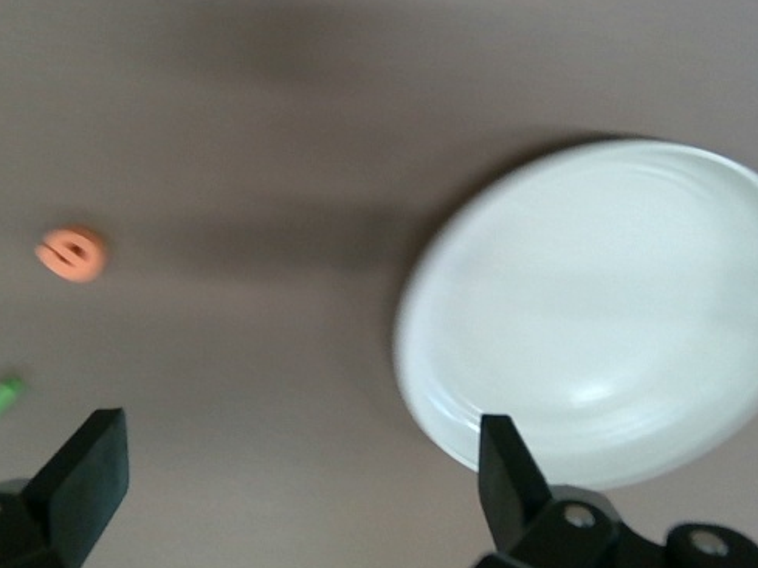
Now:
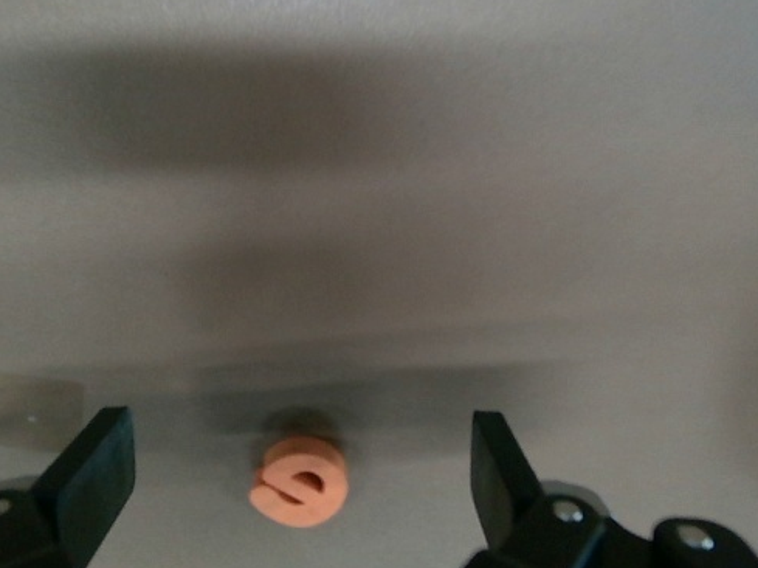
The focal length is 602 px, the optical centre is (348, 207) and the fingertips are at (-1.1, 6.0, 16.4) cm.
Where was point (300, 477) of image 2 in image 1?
[70, 247]
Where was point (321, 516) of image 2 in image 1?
[81, 274]
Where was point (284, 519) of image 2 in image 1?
[58, 270]
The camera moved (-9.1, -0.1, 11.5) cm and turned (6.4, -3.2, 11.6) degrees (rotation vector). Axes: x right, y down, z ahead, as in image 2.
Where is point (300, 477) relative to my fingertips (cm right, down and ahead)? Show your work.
In image 1: (70, 247)
Lens distortion: small
Without the rotation = (70, 247) rotated by (-6.4, 3.2, -11.6) degrees = (125, 365)
Disparity in x = 125 − 300 = -175 px
Pixels from centre = 125 − 348 = -223 px
Depth = (focal length × move right − pixels from centre × move ahead) / disparity = (602 × (-9.1) − (-223) × 11.5) / (-175) = (-5478.2 − (-2564.5)) / (-175) = -2913.7 / (-175) = 16.6 cm
Right of the camera = (x − centre x) × depth / focal length = (300 − 348) × 16.6 / 602 = -1.3 cm
Down from the camera = (y − centre y) × depth / focal length = (477 − 207) × 16.6 / 602 = 7.4 cm
From the fingertips = (right, down, depth) − fingertips = (-1.3, 7.4, 16.6) − (-1.1, 6.0, 16.4) = (-0.2, 1.4, 0.2) cm
Between the fingers? maybe
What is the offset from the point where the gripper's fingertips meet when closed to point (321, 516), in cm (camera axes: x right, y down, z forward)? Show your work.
In image 1: (81, 274)
Lens distortion: small
Without the rotation = (81, 274) rotated by (-6.4, 3.2, -11.6) degrees = (140, 390)
Disparity in x = 140 − 321 = -181 px
Pixels from centre = 140 − 348 = -208 px
Depth = (focal length × move right − pixels from centre × move ahead) / disparity = (602 × (-9.1) − (-208) × 11.5) / (-181) = (-5478.2 − (-2392)) / (-181) = -3086.2 / (-181) = 17.1 cm
Right of the camera = (x − centre x) × depth / focal length = (321 − 348) × 17.1 / 602 = -0.8 cm
Down from the camera = (y − centre y) × depth / focal length = (516 − 207) × 17.1 / 602 = 8.8 cm
From the fingertips = (right, down, depth) − fingertips = (-0.8, 8.8, 17.1) − (-1.1, 6.0, 16.4) = (0.3, 2.8, 0.7) cm
Between the fingers? no
